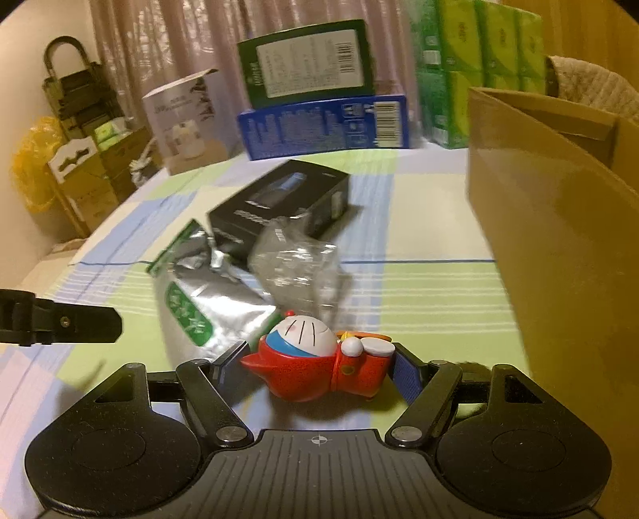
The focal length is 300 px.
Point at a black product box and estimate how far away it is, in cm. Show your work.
Position in the image: (296, 188)
Endpoints: (219, 248), (347, 173)
Size in pixels = √((347 − 219)² + (248 − 173)²) = 148 px
True size ≈ 14.5 cm
Distance = focal length × true size ÷ size in pixels = 300 × 14.5 ÷ 148 = 29.4 cm
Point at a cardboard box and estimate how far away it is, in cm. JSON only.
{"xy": [324, 60], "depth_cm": 35.7}
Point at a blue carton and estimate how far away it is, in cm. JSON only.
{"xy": [369, 121], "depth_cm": 41.2}
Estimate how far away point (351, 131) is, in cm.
42.9
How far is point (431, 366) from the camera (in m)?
0.10
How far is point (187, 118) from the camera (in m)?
0.46
